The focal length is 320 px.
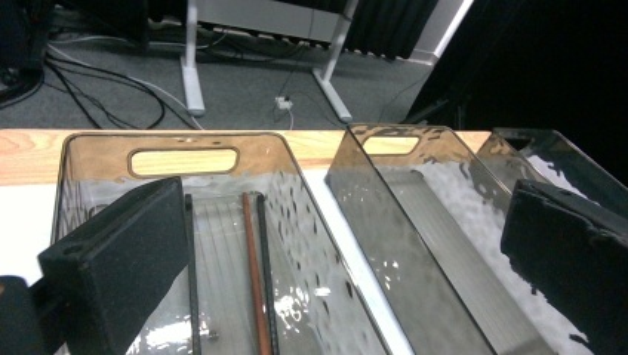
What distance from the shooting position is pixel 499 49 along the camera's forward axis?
4.292 feet

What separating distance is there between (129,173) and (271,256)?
0.439 ft

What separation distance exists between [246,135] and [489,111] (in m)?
1.38

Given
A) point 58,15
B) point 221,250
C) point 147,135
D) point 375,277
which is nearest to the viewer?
point 147,135

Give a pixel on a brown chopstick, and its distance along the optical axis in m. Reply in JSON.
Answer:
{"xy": [254, 281], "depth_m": 0.251}

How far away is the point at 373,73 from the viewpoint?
219.7 cm

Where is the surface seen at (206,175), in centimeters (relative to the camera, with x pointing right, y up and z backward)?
(-9.6, 0.3, -28.7)

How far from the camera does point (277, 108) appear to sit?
154.7cm

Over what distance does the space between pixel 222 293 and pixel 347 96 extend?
5.639ft

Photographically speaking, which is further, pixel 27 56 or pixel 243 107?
pixel 243 107

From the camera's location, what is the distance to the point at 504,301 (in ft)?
1.07

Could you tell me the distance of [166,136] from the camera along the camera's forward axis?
0.24 metres

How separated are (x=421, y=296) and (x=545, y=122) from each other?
1.20 meters

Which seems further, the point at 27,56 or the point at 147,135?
the point at 27,56

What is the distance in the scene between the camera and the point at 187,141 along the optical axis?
246mm

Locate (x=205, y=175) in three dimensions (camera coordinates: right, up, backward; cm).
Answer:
(-9.7, 0.3, -28.6)

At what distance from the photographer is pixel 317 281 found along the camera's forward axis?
0.24m

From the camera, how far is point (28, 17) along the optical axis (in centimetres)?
119.7
